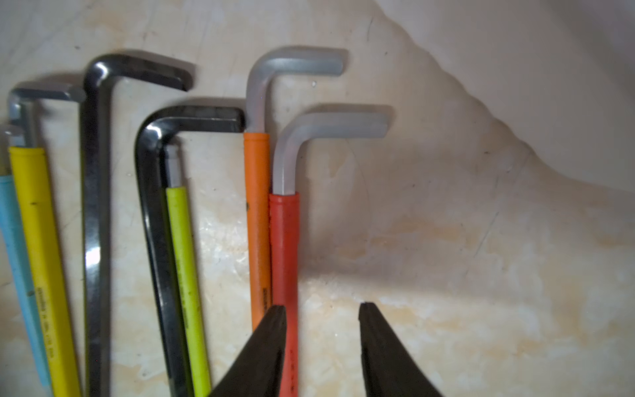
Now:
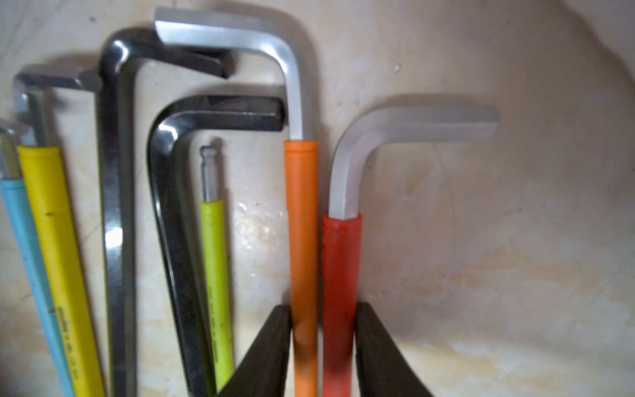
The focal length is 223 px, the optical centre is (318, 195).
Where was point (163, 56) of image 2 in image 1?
[135, 74]
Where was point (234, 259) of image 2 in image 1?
[197, 237]
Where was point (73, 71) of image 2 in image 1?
[64, 87]
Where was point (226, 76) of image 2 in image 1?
[186, 90]
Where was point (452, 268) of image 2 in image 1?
[371, 234]
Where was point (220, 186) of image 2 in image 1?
[182, 175]
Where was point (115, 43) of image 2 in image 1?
[97, 65]
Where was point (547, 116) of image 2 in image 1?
[422, 116]
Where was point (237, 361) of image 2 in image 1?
[203, 330]
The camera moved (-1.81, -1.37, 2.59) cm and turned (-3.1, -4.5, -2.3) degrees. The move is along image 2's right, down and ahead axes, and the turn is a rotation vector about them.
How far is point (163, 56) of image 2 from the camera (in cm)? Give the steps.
Match in image 1: (135, 74)
Lens distortion: small, but non-square pixels can throw off triangulation
Depth by eye ≈ 7.1 cm
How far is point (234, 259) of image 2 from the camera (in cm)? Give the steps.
Match in image 1: (197, 237)
Lens distortion: small
Corrected for the turn = (197, 237) rotated by (3.1, 4.5, 2.3) degrees = (218, 219)
Disparity in y = 219 - 259 = -40 px
Pixels from centre = 219 - 195 = 24 px
Depth = (focal length × move down - pixels from centre × move ahead) / disparity = (223 × (-1.37) - 24 × 2.59) / (-40) = (-305.51 - 62.16) / (-40) = -367.67 / (-40) = 9.2 cm
